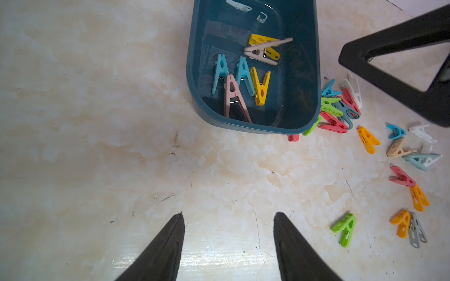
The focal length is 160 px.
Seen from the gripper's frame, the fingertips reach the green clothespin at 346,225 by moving 19 centimetres to the right, 14 centimetres down and 10 centimetres forward.
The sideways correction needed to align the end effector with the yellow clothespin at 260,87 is 5 centimetres to the right.
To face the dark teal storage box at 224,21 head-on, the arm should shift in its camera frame up.
